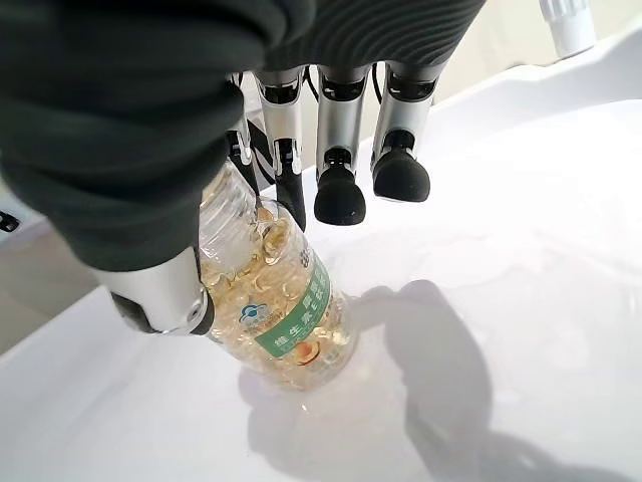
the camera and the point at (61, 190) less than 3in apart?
Yes

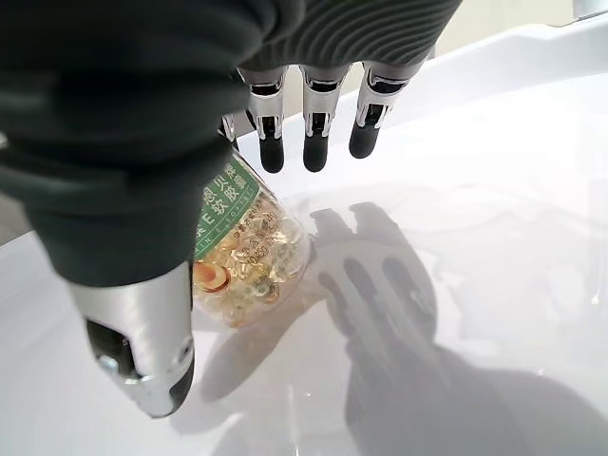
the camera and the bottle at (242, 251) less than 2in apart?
No

